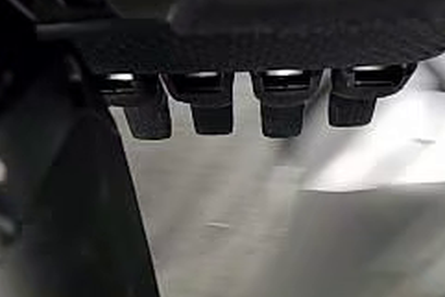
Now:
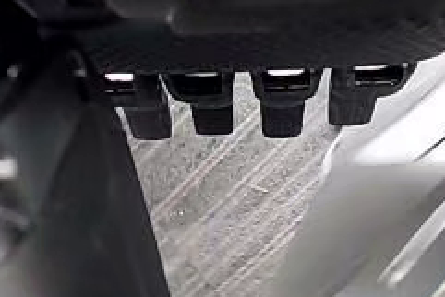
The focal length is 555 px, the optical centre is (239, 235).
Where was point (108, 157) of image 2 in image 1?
on the gripper
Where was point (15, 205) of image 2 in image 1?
on the gripper
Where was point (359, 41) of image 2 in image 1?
on the gripper
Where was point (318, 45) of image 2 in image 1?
on the gripper
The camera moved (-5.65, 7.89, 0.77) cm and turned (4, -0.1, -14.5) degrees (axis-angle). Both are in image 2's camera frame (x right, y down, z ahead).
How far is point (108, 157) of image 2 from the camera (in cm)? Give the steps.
Match in image 1: it moves with the camera, so can't triangulate
Depth: about 6.0 cm
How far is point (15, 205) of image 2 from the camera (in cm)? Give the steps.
Match in image 1: it moves with the camera, so can't triangulate
Depth: about 4.2 cm
